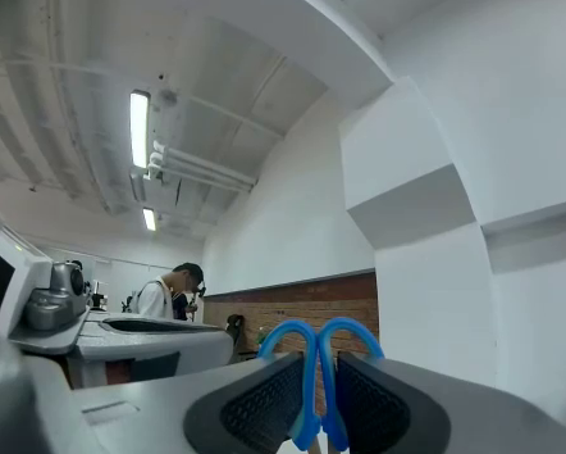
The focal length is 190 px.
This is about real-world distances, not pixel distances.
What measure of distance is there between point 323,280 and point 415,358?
81.7 centimetres

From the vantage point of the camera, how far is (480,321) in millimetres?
311

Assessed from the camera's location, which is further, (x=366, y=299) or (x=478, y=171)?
(x=366, y=299)

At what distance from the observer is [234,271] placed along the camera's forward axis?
2.520m

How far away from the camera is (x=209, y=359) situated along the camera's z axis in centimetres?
10.7

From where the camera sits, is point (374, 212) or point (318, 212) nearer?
point (374, 212)

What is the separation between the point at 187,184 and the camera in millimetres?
3190

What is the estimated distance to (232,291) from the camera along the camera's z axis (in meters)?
2.538

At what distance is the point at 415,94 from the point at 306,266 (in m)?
1.059

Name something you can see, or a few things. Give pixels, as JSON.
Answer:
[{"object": "blue scissors", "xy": [318, 375]}, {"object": "person", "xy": [170, 293]}]

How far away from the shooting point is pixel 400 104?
59.7cm

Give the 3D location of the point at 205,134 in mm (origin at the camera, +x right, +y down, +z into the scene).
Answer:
(-980, -1152, 2315)

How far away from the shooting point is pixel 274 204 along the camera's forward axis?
1.863 meters

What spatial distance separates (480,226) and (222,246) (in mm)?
3551

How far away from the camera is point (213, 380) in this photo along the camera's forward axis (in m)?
0.062

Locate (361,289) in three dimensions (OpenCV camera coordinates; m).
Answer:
(0.427, 0.339, 0.948)

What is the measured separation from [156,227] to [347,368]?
5.565 metres

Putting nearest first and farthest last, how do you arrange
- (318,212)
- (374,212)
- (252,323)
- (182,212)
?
(374,212)
(318,212)
(252,323)
(182,212)
